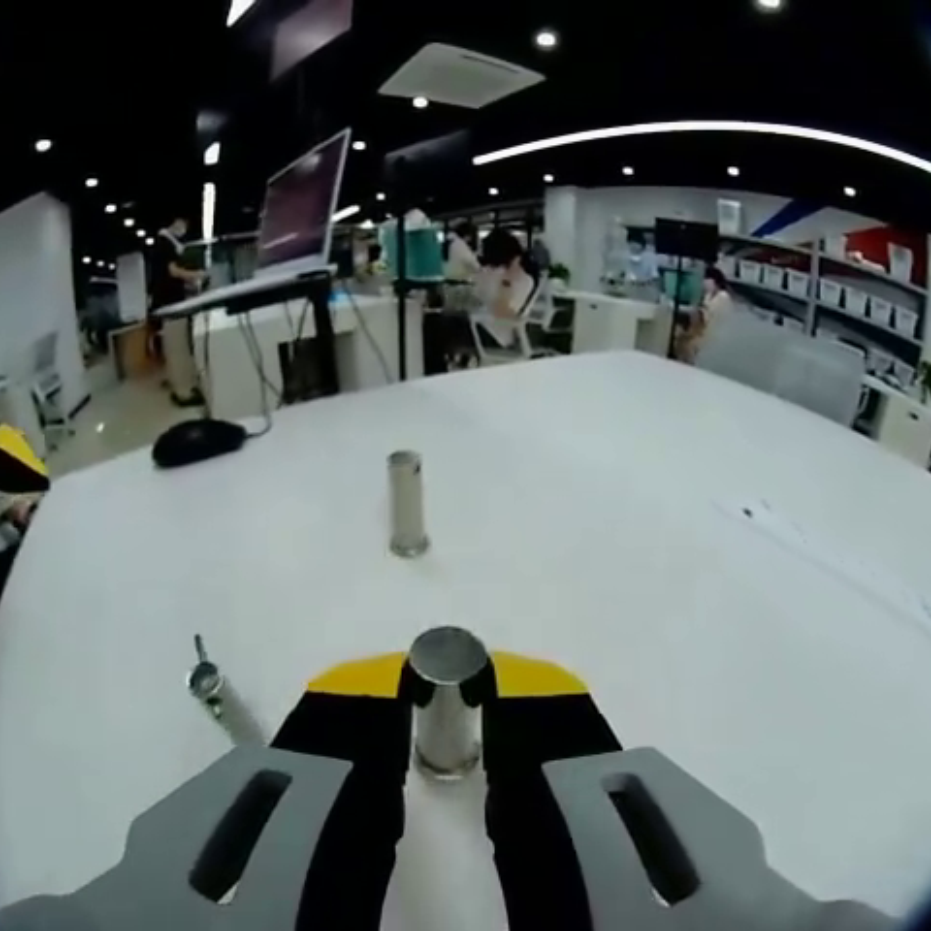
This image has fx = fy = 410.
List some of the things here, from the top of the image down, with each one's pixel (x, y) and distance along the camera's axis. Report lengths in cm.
computer monitor: [299, 204]; 57.9 cm
white storage bin: [749, 272]; 317.4 cm
white office chair: [495, 340]; 224.2 cm
black computer mouse: [187, 443]; 36.9 cm

